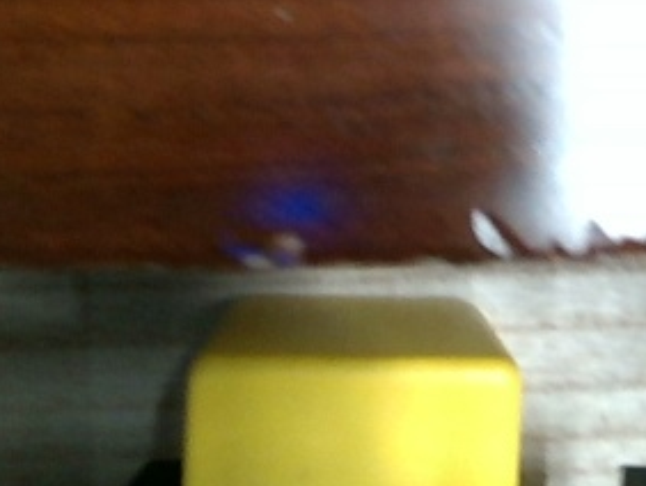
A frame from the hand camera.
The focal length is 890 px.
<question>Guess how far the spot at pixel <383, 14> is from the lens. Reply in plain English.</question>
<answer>That's 90 mm.</answer>
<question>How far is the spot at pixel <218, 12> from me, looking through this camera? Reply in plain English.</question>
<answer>The spot at pixel <218, 12> sits about 91 mm away.</answer>
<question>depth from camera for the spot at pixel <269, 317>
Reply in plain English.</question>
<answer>About 162 mm.</answer>
